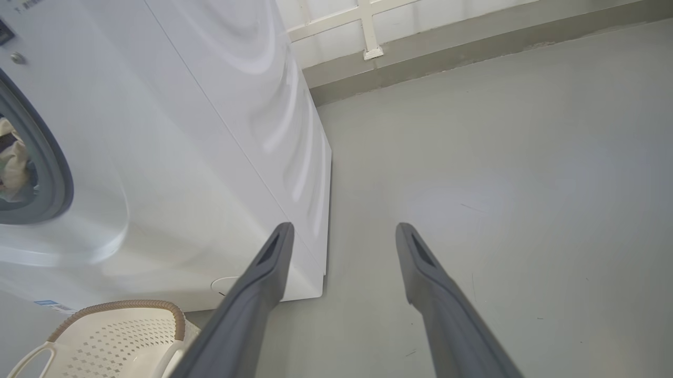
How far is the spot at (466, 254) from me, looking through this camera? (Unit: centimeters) ~38.4 centimetres
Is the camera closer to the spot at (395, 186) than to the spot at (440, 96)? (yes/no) yes
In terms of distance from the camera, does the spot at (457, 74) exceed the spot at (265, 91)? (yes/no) yes
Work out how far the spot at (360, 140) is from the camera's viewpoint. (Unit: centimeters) ~66.8 centimetres
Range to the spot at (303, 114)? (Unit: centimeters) ~47.1 centimetres
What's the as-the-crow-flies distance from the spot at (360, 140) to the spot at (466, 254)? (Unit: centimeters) ~38.4 centimetres
